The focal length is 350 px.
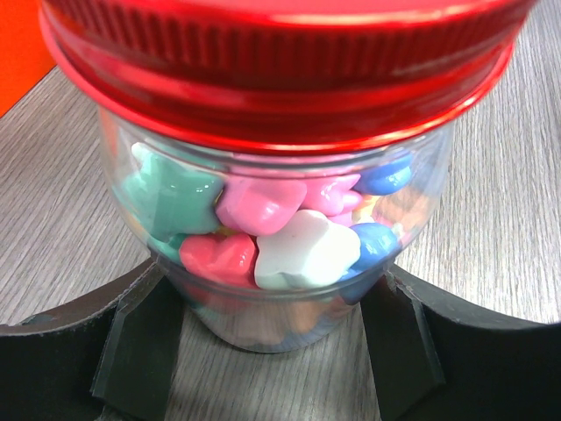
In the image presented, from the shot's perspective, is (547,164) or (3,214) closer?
(3,214)

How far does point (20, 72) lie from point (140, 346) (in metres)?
0.19

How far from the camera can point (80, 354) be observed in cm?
6.5

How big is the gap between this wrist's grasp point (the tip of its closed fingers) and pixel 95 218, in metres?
0.09

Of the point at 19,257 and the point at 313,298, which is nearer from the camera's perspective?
the point at 313,298

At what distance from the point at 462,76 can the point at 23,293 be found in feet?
0.57

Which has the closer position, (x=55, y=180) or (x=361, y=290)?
(x=361, y=290)

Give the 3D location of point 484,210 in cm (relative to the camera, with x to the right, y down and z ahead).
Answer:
(10.4, -0.1, 17.4)

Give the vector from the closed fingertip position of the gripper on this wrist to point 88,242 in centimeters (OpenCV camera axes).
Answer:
(-8.5, -0.4, 0.7)

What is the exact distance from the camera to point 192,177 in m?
0.07

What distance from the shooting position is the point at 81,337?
6.5cm

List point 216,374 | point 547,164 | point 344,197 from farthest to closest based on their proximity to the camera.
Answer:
1. point 547,164
2. point 216,374
3. point 344,197

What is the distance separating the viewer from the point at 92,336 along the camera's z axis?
6.9cm

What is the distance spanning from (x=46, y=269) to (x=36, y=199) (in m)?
0.04

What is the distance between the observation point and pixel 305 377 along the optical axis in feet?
0.44

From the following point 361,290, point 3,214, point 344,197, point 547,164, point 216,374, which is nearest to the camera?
point 344,197

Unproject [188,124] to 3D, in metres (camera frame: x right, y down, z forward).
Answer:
(-0.014, -0.014, 0.054)

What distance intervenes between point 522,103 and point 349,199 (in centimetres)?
20.8

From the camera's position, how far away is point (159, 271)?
0.368ft

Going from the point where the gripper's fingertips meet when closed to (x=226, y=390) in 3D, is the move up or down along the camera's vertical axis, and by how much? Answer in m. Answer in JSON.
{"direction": "down", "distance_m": 0.049}

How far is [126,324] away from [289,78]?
0.233 ft

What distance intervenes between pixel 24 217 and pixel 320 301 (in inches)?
5.98

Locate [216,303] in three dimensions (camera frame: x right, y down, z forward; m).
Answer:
(-0.017, 0.024, 0.092)

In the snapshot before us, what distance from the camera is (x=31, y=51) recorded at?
0.19m

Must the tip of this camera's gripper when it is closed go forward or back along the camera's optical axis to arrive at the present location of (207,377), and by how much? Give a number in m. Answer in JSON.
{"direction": "back", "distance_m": 0.018}

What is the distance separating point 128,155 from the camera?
73mm

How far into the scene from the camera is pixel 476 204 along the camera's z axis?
0.577 feet
